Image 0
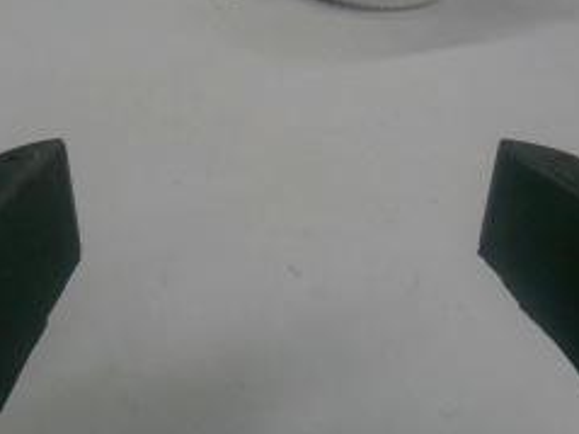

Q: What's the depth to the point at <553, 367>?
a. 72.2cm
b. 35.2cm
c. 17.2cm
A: c.
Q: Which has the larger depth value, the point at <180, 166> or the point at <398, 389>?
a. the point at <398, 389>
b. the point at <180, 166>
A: b.
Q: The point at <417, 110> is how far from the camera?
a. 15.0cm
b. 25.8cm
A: b.
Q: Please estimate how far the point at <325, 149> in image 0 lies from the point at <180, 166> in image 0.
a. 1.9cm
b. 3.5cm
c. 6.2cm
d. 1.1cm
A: c.
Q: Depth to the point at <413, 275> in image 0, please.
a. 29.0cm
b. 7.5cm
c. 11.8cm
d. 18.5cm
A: d.
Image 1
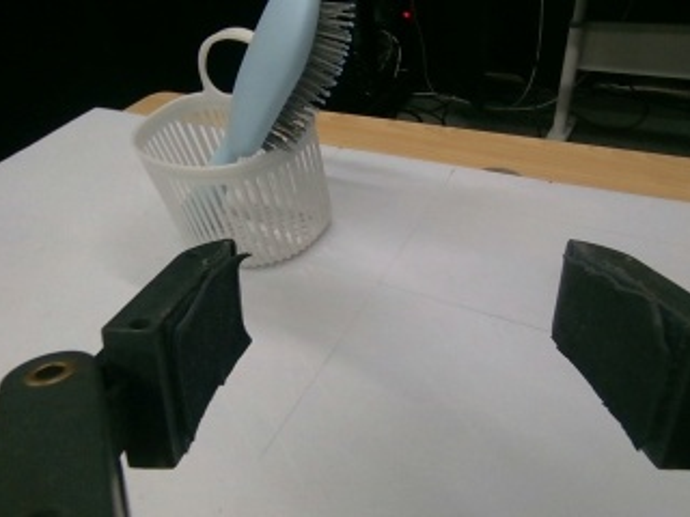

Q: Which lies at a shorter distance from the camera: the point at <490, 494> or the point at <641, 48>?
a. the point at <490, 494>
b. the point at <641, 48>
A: a.
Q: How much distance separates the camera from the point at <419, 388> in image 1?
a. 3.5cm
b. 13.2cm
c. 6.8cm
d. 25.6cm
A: d.
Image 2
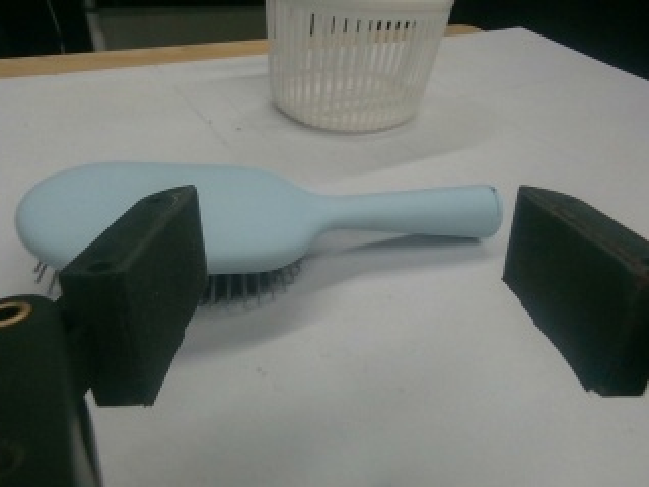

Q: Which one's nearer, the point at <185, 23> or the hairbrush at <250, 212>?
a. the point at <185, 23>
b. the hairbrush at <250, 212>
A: b.
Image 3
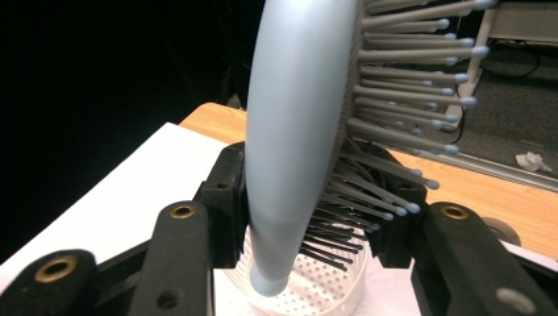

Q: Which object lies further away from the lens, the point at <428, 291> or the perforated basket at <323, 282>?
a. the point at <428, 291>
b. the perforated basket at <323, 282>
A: b.
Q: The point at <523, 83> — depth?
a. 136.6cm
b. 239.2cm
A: a.
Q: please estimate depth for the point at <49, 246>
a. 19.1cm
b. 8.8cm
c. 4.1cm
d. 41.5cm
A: d.
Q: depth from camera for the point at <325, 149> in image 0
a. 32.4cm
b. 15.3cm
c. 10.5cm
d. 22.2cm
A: d.
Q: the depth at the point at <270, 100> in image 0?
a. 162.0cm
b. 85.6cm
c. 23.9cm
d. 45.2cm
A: c.
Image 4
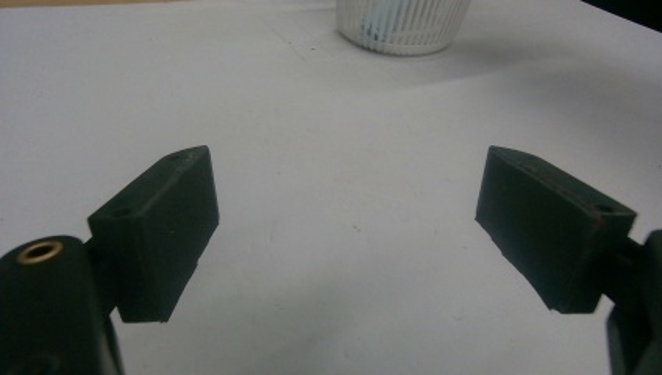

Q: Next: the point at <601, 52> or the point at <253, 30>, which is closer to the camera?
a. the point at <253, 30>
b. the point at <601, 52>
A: a.
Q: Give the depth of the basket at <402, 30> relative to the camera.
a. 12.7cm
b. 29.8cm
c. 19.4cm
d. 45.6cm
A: b.
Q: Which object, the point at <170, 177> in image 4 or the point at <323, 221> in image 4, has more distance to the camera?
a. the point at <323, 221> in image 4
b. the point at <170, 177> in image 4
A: a.
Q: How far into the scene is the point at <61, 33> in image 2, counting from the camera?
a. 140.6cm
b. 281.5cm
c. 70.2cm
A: a.
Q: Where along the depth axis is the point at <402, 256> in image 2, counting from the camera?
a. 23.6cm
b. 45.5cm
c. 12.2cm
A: a.
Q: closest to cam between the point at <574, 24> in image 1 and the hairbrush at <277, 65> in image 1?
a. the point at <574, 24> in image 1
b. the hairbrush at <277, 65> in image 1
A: b.
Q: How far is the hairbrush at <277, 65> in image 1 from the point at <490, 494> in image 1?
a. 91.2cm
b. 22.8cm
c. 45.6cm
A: b.
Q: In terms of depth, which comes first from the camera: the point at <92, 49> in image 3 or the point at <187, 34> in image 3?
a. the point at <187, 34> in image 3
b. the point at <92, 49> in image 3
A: b.
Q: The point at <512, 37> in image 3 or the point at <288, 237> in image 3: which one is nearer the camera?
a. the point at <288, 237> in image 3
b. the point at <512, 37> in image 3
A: a.
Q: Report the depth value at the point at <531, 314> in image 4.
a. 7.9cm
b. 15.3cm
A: b.
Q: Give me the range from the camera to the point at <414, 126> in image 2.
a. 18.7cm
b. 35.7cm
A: b.
